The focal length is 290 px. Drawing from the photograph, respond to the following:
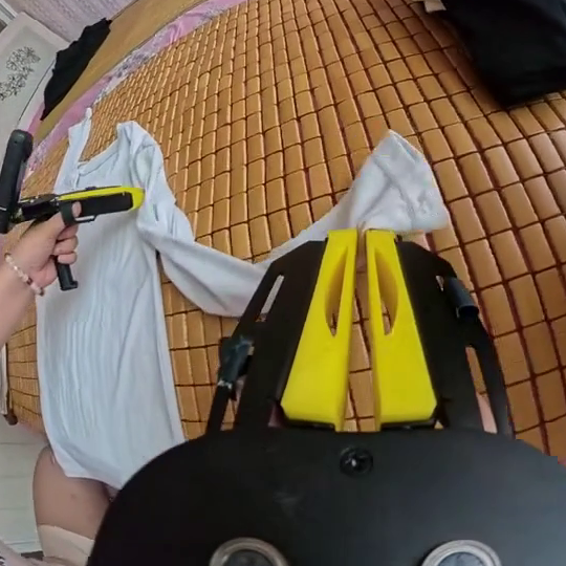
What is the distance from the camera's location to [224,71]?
0.40m

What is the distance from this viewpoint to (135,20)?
0.81 meters

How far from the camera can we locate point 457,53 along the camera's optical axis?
8.62 inches

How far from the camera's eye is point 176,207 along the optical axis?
1.177 ft

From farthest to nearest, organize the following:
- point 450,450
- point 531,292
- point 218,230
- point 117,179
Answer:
point 117,179, point 218,230, point 531,292, point 450,450

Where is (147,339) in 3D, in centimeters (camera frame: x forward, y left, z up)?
(35.1, 16.7, -7.1)

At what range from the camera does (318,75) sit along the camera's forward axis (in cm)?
30.5

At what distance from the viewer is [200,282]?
0.30m

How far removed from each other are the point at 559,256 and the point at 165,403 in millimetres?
413

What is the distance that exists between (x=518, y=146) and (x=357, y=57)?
0.23 meters

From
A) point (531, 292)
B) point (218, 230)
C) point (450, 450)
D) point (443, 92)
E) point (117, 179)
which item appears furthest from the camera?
point (117, 179)

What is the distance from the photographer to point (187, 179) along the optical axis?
0.37 m

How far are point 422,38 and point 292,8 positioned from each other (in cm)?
27.3

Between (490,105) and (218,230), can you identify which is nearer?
(490,105)

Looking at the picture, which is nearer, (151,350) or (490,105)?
(490,105)

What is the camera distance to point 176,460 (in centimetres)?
5.5

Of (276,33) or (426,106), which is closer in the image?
(426,106)

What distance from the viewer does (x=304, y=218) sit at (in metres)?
0.27

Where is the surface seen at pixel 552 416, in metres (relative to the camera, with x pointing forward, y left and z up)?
(0.149, -0.191, -0.114)

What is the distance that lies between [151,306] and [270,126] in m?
0.26

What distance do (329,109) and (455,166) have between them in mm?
157

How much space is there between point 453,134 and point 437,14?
0.21 m

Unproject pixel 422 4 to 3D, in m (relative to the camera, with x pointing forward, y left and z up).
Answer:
(0.249, -0.168, 0.376)
